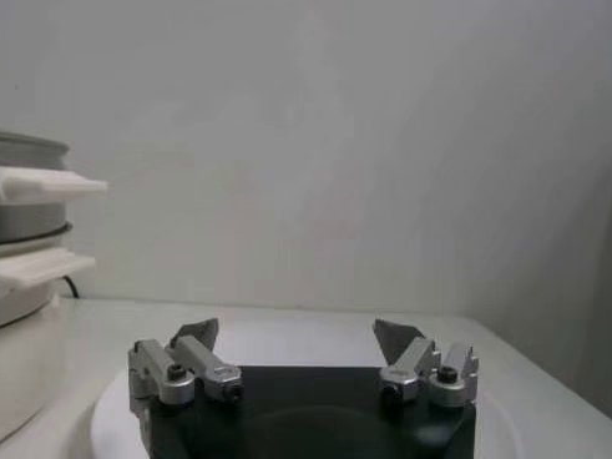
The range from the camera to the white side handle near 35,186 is 23.7 centimetres.
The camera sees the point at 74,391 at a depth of 35.5 centimetres.
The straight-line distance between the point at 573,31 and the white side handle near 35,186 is 71.8 centimetres.
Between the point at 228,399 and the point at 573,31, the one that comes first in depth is the point at 228,399.
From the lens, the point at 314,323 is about 56.4 centimetres away.
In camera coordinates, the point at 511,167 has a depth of 63.6 centimetres.
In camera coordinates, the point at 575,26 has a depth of 61.4 centimetres.
